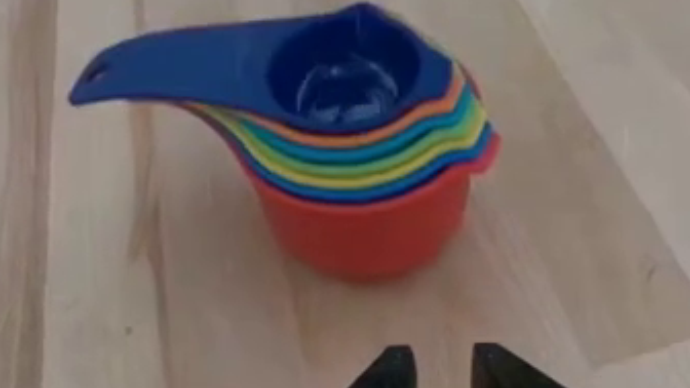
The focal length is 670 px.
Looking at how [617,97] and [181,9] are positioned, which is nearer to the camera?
[617,97]

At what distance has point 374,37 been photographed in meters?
0.233

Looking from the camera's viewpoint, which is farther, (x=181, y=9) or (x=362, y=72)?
(x=181, y=9)

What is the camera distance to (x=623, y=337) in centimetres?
22.1

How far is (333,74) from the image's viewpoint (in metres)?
0.238

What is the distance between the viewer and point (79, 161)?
1.002 ft

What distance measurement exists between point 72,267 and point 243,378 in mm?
90

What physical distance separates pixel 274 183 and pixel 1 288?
13.3 cm

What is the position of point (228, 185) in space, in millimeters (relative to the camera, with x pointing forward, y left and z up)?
(286, 49, 3)

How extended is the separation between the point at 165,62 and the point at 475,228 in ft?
0.417

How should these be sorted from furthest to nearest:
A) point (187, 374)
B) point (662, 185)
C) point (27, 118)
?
point (27, 118), point (662, 185), point (187, 374)

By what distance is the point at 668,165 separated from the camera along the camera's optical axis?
0.265 meters

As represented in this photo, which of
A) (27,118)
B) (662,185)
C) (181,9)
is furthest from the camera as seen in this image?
(181,9)

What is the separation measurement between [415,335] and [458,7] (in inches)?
7.22

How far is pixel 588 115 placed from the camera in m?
0.286

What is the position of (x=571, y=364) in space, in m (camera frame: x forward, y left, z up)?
(0.217, -0.077, -0.057)

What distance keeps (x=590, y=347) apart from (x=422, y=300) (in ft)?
0.199

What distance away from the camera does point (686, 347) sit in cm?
21.5

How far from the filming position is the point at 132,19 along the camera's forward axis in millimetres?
366

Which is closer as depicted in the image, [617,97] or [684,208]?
[684,208]

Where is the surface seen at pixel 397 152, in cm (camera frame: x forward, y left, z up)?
(20.2, -1.6, 1.2)

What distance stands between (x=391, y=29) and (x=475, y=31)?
11.4 centimetres

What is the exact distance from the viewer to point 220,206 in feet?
0.916
